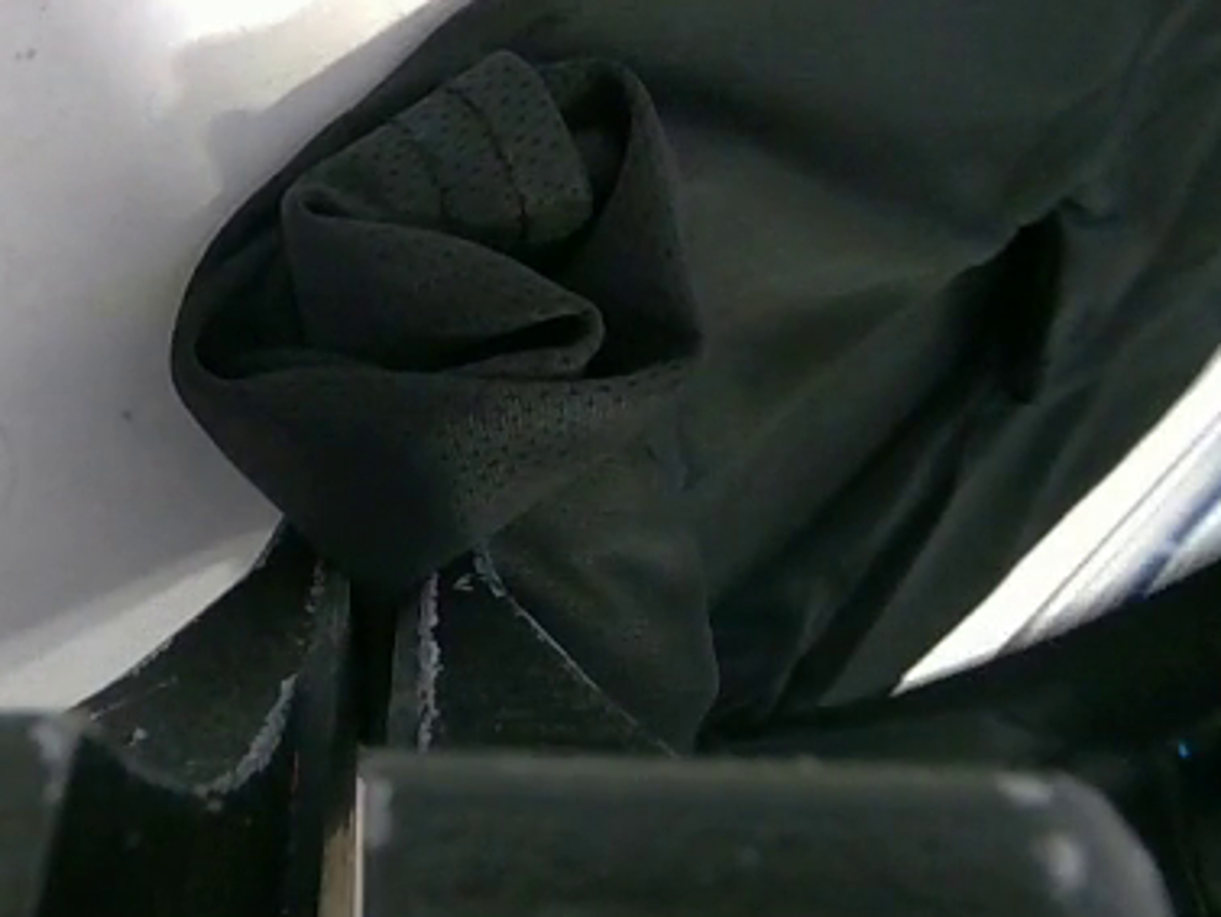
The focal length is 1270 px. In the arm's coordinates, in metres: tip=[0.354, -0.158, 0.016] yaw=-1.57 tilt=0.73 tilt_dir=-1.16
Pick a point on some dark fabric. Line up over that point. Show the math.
Dark fabric: pixel (1047, 11)
Going straight down, the gripper lands at: (364, 472)
Error right in the image ≈ 0.125 m
Error up in the image ≈ 0.032 m
Image right, in the arm's axes = (cos(yaw), sin(yaw)) = (cos(-1.57), sin(-1.57)) = (0.001, -1.000)
Image up, in the arm's axes = (-sin(yaw), cos(yaw)) = (1.000, 0.001)
Move = error right × image right + error up × image up = 0.125 × (0.001, -1.000) + 0.032 × (1.000, 0.001) = (0.032, -0.125) m
New position = tip + move = (0.354, -0.158) + (0.032, -0.125) = (0.386, -0.283) m
Length of the move = √(0.032² + (-0.125)²) = 0.129 m
Lined up before the move (within 0.02 m)? 0.129 ≥ 0.02, so no
